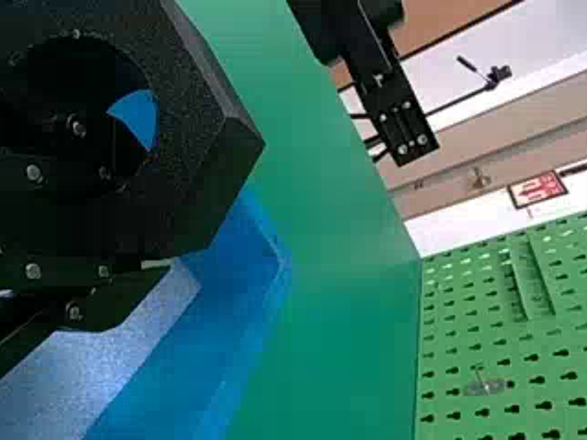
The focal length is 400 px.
Quick check: how far is the bin @ (255, 294) from the surface at (301, 274) in mm? Roughly is fine. Reply in plain English. Answer: Roughly 267 millimetres.
Need depth of the bin @ (255, 294) from the camera. Answer in mm. Roughly is fine. Reply in plain English. Answer: 304 millimetres from the camera.
So how far away from us is the surface at (538, 33) in this picture in mm? Roughly is fine. Reply in plain English. Answer: Its depth is about 2098 millimetres.
What's the distance to the surface at (431, 88) from the camera position in mm? Roughly is fine. Reply in plain English. Answer: I'd say 2533 millimetres.
Depth estimate for the surface at (287, 398), please. Answer in mm. Roughly is fine. Reply in plain English. Answer: Maybe 448 millimetres.
quick q: the surface at (301, 274) farther from cam than the surface at (114, 374)? Write 1 for yes and 0 for no. Answer: 1
Check: the surface at (465, 354) nearer than 500 millimetres to camera? Write 1 for yes and 0 for no. Answer: 0
Measure the surface at (129, 400) to the surface at (287, 398), straight line. Answer in mm. Roughly is fine. Reply in plain English. Answer: About 225 millimetres.
